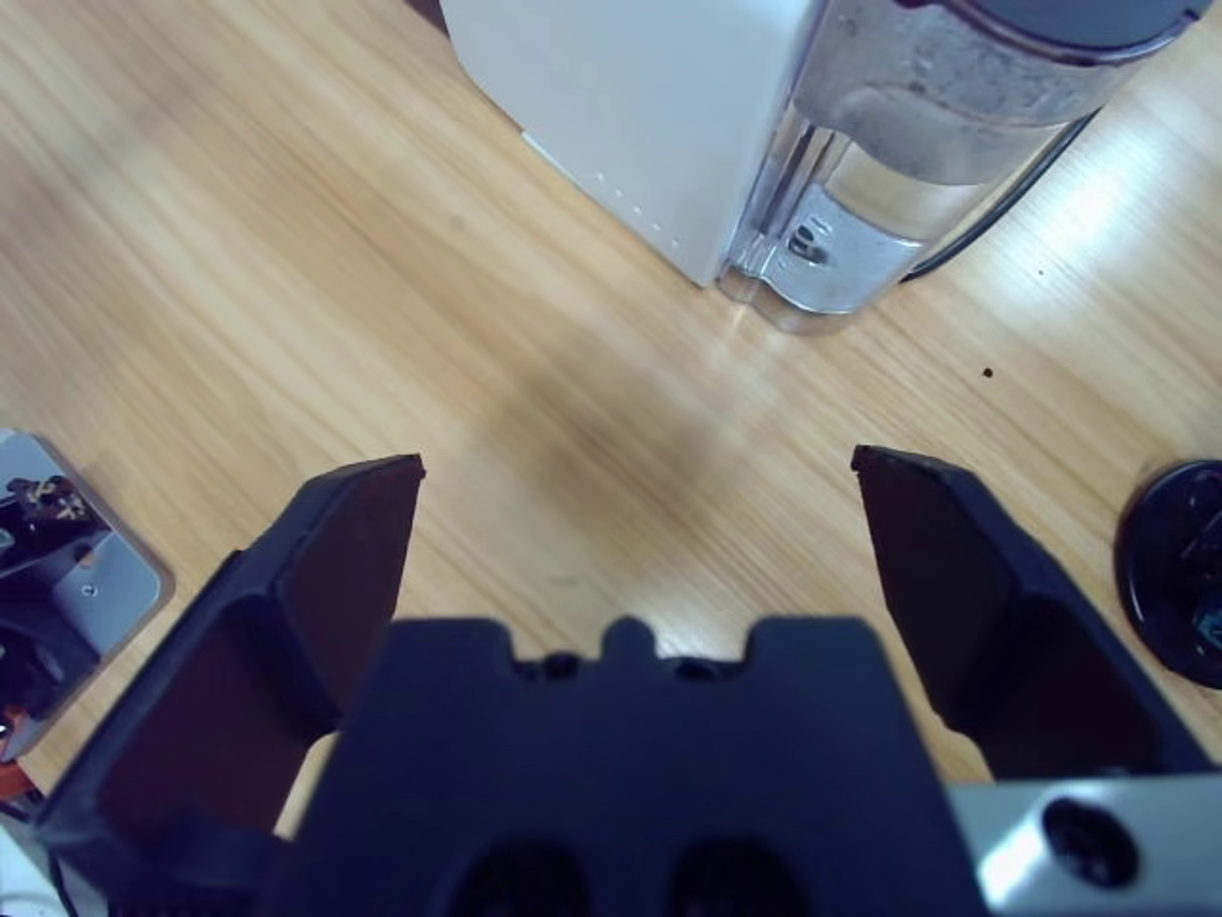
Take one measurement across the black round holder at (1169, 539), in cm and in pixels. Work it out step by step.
Physical size ≈ 9.4 cm
Edges: (1168, 470), (1168, 667)
Size in the image = 667 - 470 = 197 px
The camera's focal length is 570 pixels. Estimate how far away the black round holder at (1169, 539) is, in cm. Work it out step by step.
Distance from the camera = focal length * physical size / size in the image = 570 * 9.4 / 197 = 27.2 cm
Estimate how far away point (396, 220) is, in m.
0.28
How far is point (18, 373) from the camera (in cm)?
26.4
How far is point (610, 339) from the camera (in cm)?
27.8
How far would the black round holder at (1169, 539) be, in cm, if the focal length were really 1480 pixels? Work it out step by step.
Distance from the camera = focal length * physical size / size in the image = 1480 * 9.4 / 197 = 70.6 cm
